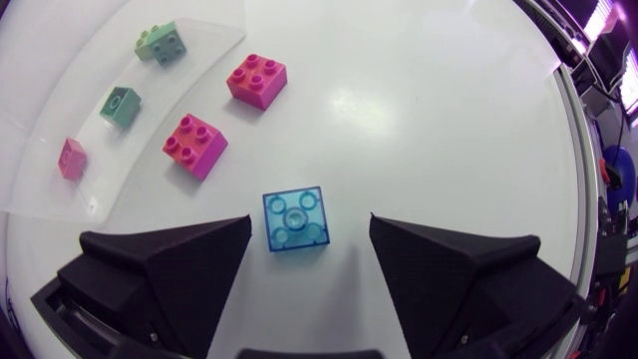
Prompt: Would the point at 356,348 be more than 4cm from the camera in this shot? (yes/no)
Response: Yes

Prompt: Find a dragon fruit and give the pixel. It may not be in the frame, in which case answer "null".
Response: null

